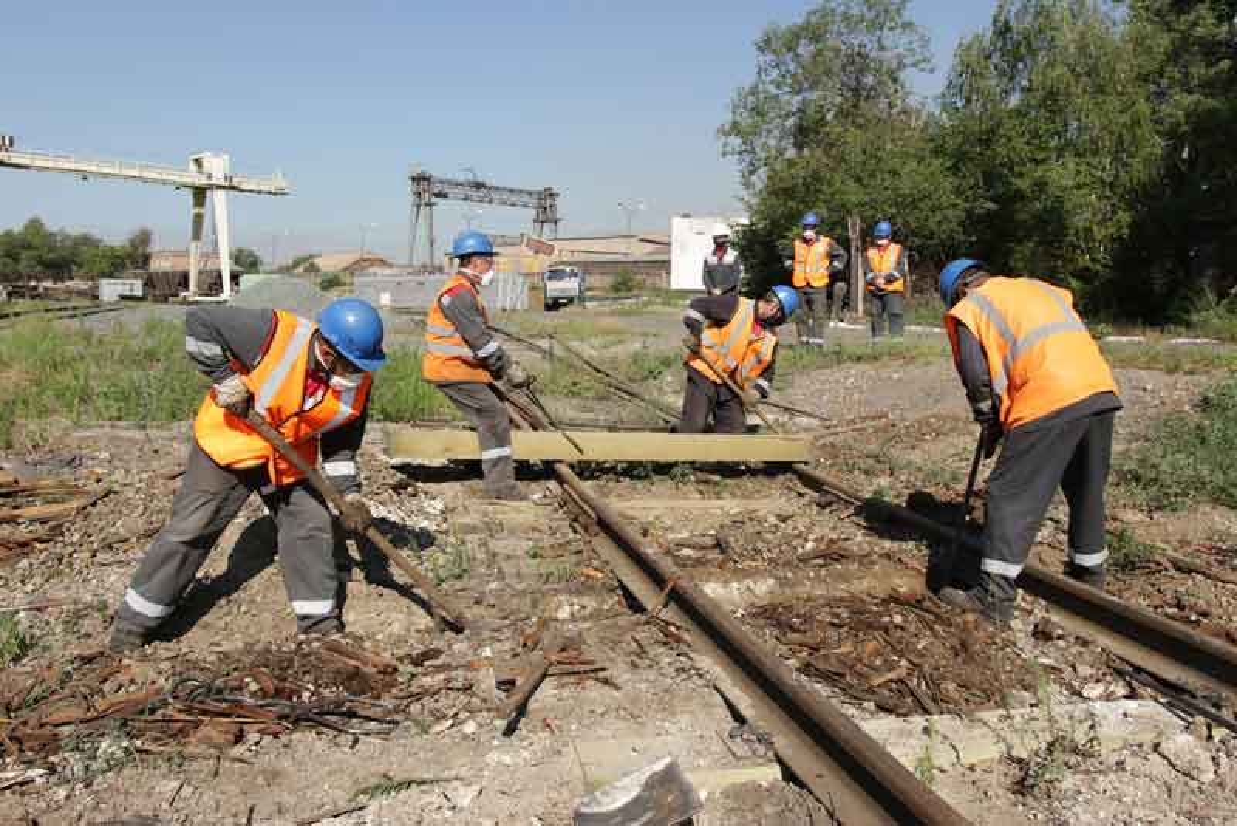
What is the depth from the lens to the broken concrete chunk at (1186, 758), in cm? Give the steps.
Edges: (1162, 740), (1215, 777)
True size across the line of sight ≈ 22.1 cm
Size in the image = √((1215 - 1162)² + (777 - 740)²) = 65 px
Focal length ≈ 940 px
Distance = focal length × true size / size in the image = 940 × 22.1 / 65 = 319.6 cm
